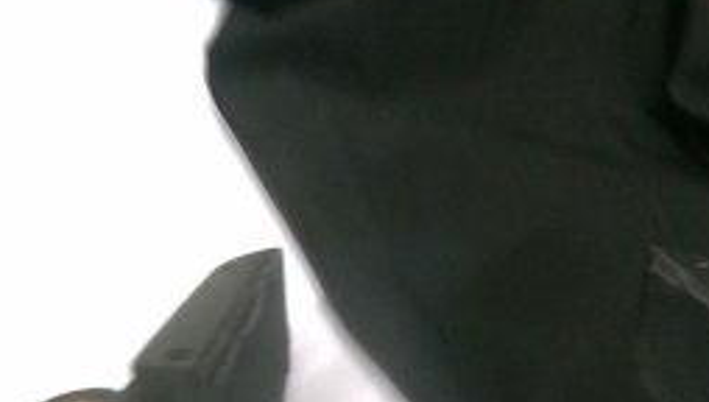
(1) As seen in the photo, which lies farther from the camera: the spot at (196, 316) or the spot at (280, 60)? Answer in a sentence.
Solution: Ranking the spot at (196, 316) and the spot at (280, 60) by depth, the farther comes out as the spot at (280, 60).
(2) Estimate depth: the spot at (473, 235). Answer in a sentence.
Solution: The camera is separated from the spot at (473, 235) by 13.1 cm.
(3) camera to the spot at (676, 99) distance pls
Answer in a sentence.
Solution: Relative to the camera, the spot at (676, 99) sits at a depth of 17.7 cm.
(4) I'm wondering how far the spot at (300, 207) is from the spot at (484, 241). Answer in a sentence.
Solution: A string stretched from the spot at (484, 241) to the spot at (300, 207) would measure 4.1 cm.
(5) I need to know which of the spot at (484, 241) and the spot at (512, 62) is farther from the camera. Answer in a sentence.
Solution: Comparing the spot at (484, 241) with the spot at (512, 62), the object at greater depth is the spot at (512, 62).
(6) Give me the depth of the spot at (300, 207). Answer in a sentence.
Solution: Looking through the camera, the spot at (300, 207) is about 12.3 cm away.
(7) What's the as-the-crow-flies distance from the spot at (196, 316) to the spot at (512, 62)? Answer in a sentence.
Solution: Measured point to point, the spot at (196, 316) and the spot at (512, 62) are 12.6 cm apart.
